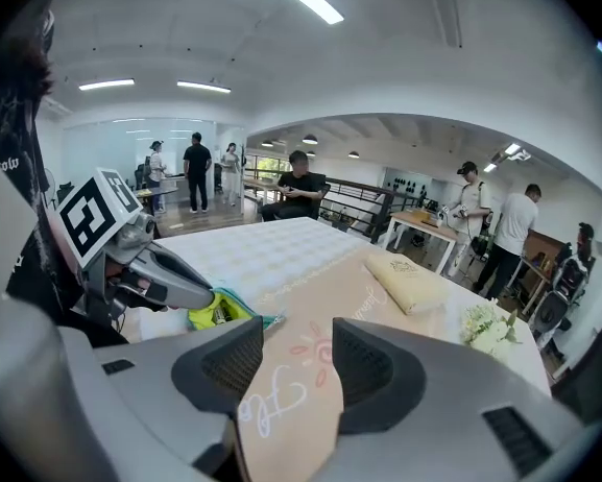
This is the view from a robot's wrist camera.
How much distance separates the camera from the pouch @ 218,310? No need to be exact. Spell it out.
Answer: One hundred seventy-eight millimetres
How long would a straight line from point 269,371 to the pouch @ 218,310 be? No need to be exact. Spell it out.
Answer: One hundred thirteen millimetres
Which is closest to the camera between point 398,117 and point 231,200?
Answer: Point 398,117
